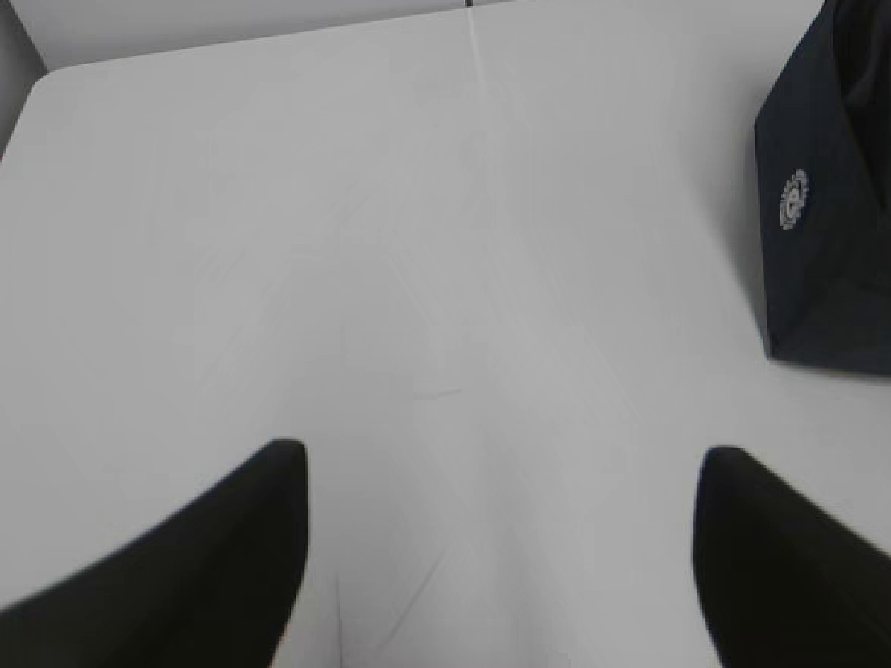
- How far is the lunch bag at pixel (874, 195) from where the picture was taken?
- 290 millimetres
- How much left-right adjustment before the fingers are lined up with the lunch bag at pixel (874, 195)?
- 145 millimetres to the right
